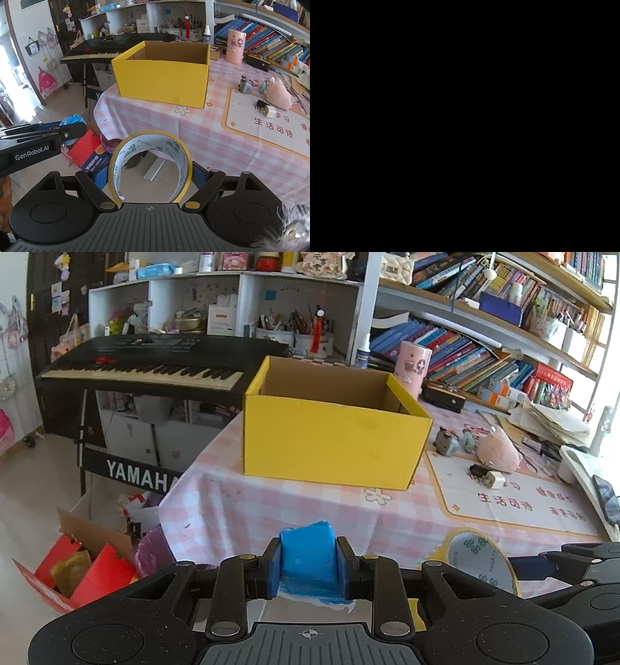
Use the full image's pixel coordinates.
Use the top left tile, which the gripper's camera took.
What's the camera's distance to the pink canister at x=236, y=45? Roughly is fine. It's roughly 47 centimeters from the lens.
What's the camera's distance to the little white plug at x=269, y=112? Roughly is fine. It's roughly 28 centimeters from the lens.
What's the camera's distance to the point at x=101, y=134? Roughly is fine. It's roughly 91 centimeters from the lens.
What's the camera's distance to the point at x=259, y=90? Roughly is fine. It's roughly 38 centimeters from the lens.
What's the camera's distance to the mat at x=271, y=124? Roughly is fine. It's roughly 28 centimeters from the lens.
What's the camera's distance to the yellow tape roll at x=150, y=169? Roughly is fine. It's roughly 103 centimeters from the lens.
